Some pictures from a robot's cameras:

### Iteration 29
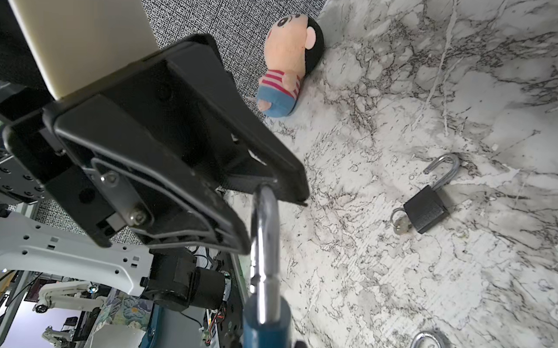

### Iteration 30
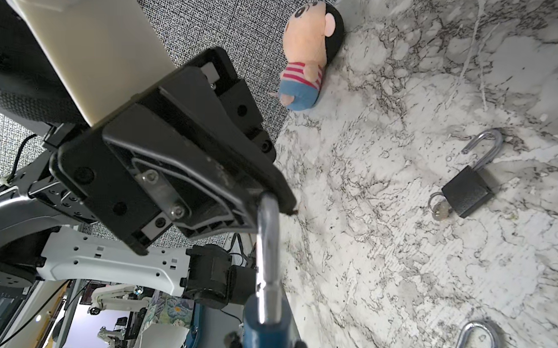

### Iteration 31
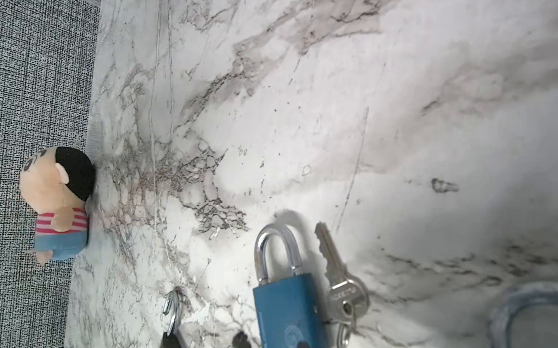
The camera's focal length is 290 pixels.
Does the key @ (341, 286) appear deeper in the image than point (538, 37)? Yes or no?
yes

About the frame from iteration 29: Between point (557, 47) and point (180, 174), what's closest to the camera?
point (180, 174)

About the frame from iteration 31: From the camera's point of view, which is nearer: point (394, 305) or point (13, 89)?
point (394, 305)

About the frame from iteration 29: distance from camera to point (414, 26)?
36.8 cm

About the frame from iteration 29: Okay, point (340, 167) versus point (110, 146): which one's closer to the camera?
point (110, 146)

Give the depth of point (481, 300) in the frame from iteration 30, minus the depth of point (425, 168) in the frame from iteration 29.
-6.4 cm

